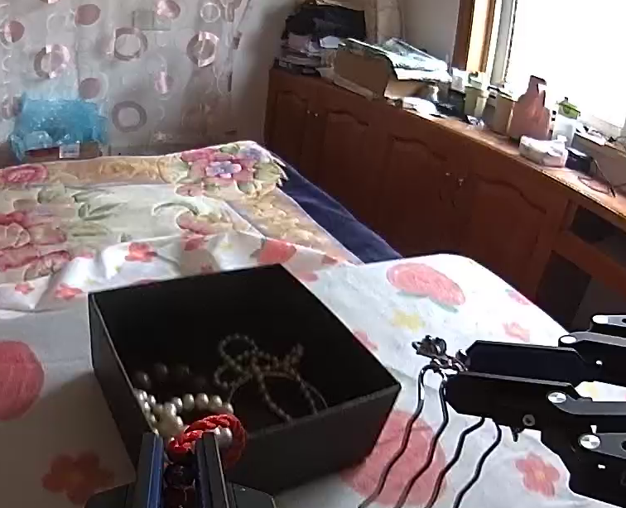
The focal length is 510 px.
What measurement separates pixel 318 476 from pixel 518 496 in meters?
0.13

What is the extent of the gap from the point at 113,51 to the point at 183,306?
1931 mm

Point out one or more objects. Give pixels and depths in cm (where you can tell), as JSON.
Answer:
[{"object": "black open box", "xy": [311, 411]}, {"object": "red cord bracelet", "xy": [195, 429]}, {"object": "comb", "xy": [443, 462], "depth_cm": 28.6}]

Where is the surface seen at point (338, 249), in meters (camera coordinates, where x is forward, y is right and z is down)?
(1.157, 0.058, -0.011)

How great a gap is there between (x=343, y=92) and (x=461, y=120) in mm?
477

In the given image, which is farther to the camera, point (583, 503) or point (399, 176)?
point (399, 176)

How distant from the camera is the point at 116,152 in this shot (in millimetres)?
2018

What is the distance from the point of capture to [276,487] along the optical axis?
235mm

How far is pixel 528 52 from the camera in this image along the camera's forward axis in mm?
1884

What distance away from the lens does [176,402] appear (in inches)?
9.89

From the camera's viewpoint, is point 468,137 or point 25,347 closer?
point 25,347

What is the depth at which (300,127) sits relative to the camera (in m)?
2.23

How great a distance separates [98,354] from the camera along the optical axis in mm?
262

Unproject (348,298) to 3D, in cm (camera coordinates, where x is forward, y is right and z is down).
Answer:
(42.9, 3.0, 3.6)

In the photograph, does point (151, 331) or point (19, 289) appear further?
point (19, 289)

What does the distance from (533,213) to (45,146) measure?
167.1cm

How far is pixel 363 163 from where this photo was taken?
193.3 centimetres

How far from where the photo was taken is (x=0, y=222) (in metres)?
1.00
